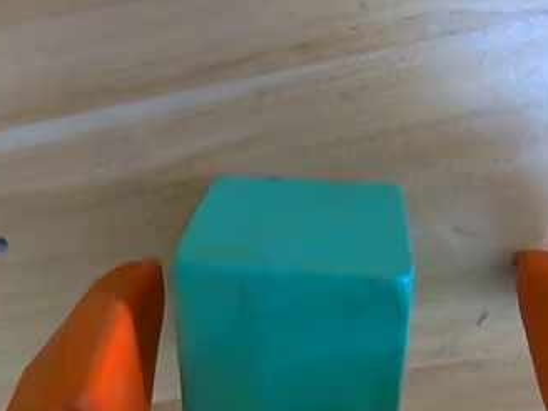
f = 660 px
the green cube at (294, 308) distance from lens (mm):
108
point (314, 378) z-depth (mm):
113
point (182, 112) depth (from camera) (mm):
139
